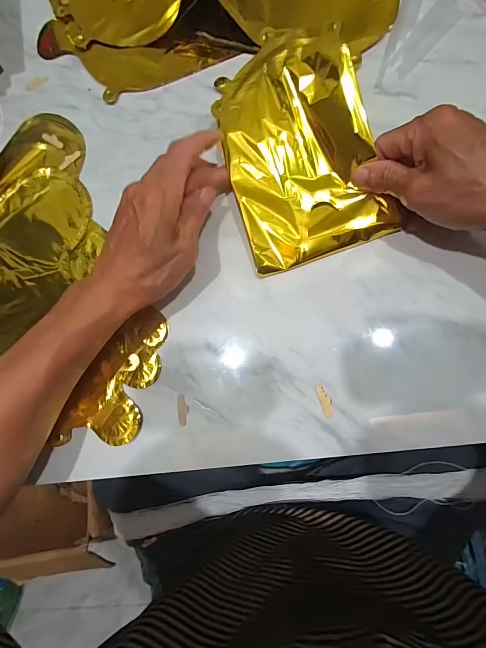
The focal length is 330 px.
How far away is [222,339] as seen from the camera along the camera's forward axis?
0.987 ft

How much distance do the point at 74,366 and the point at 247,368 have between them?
0.140m

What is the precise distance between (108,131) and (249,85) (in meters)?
0.157

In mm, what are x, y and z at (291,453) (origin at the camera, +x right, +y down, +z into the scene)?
(42, 110, 279)

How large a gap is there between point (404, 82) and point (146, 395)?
37.4 cm

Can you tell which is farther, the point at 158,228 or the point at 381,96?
the point at 381,96

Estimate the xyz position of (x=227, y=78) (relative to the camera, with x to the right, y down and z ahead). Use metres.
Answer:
(-0.015, -0.244, 0.325)

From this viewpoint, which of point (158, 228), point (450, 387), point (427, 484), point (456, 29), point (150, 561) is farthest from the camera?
point (150, 561)

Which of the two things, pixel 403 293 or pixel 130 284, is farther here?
pixel 403 293

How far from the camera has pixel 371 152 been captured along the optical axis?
0.270 meters

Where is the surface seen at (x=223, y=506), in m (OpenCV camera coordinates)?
(-0.027, 0.255, 0.459)

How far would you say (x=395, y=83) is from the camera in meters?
0.304

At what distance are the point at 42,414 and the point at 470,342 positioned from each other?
13.61 inches

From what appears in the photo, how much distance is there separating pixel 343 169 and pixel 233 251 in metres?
0.119

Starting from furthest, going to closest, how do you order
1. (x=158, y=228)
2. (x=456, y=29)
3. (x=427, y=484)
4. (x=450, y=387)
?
1. (x=427, y=484)
2. (x=456, y=29)
3. (x=450, y=387)
4. (x=158, y=228)

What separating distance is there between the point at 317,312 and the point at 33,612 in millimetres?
1218

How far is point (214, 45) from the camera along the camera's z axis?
1.103ft

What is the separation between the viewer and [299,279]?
11.48 inches

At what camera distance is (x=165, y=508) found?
17.81 inches

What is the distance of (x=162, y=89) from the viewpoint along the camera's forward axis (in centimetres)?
33.8

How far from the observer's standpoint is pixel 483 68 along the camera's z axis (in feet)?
0.975

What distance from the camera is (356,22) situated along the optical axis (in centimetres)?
30.9

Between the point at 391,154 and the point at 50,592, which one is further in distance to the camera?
the point at 50,592
